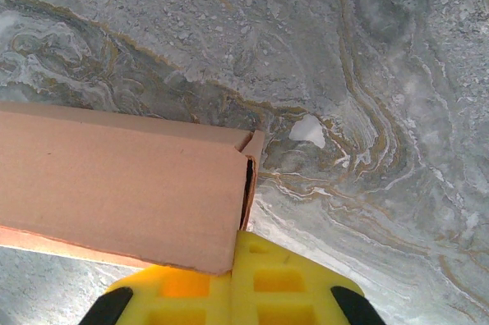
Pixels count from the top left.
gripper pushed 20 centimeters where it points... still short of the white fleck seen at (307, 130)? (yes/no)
no

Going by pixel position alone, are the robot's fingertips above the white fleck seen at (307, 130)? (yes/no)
no

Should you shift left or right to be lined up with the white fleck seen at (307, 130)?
right

